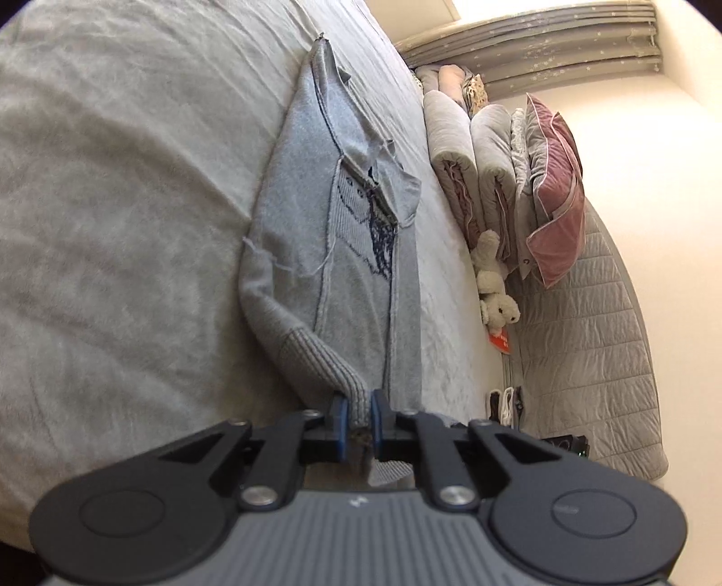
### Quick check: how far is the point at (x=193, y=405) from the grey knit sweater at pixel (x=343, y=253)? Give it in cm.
approximately 20.4 cm

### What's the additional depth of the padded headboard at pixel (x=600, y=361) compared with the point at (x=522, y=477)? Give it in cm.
approximately 97.7 cm

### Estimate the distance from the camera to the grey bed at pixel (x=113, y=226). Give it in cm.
approximately 12.4 cm

